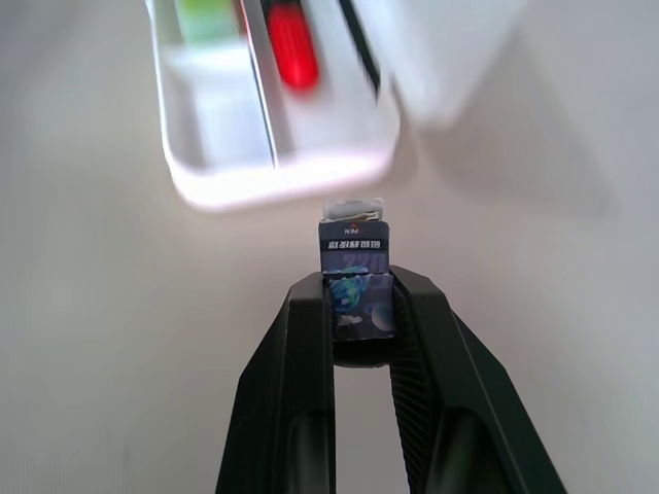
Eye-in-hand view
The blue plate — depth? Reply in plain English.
No blue plate in view, so I can't say.

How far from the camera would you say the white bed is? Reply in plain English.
I don't see any white bed in this image.

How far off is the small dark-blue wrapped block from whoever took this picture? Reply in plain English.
Estimated at 3.4 inches.

